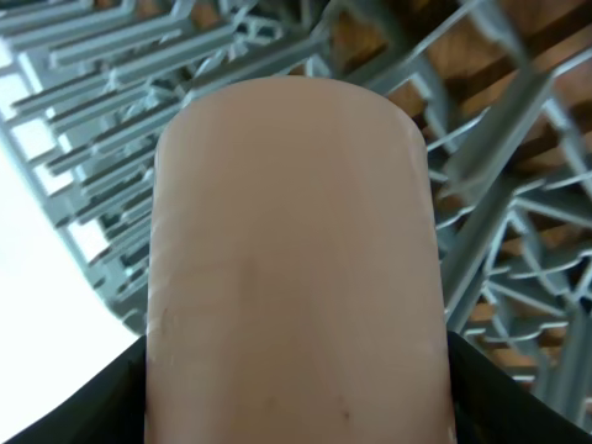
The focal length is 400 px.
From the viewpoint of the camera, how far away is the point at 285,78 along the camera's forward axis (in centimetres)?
7.7

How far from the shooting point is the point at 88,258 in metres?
0.448

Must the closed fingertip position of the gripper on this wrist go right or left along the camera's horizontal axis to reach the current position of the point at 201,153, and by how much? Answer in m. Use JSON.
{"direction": "left", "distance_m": 0.020}

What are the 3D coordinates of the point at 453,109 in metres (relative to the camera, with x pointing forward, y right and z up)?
(0.181, 0.072, 0.052)

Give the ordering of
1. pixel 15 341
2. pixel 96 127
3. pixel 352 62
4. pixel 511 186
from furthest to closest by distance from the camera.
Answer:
pixel 15 341 > pixel 96 127 > pixel 352 62 > pixel 511 186

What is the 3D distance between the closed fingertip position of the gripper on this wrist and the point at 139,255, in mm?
440

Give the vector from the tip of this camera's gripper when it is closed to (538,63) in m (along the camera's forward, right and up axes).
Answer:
(0.054, 0.090, 0.095)

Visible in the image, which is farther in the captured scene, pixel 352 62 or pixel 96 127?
pixel 96 127

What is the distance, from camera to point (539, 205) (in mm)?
166

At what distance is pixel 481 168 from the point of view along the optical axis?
101 mm

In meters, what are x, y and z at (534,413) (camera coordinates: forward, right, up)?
(0.064, 0.039, -0.031)

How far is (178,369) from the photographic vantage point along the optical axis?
0.072 meters

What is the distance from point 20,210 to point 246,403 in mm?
588

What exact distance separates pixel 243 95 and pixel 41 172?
1.227 ft

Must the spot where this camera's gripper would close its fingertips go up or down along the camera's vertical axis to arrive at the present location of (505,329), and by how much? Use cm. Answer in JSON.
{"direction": "down", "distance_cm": 2.4}

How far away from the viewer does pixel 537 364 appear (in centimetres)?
21.5

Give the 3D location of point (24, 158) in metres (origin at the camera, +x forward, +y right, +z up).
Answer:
(0.357, -0.240, 0.056)

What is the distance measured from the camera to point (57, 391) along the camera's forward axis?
0.732 metres

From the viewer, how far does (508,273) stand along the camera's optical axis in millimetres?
191

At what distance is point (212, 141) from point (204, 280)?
2.6cm

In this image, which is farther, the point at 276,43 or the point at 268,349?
the point at 276,43

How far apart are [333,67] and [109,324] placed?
72.7cm

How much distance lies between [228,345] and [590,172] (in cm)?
14.2

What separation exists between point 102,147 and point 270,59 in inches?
5.00

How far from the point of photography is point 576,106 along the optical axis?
0.151 meters

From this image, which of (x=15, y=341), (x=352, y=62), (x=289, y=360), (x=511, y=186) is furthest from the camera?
(x=15, y=341)
